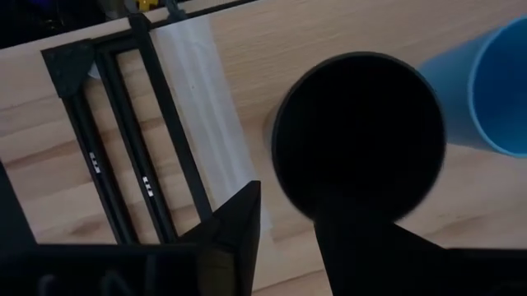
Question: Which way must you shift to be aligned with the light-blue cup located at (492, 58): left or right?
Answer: right

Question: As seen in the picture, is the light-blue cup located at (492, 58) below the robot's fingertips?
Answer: no

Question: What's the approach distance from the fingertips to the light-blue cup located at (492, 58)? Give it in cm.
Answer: 9.0

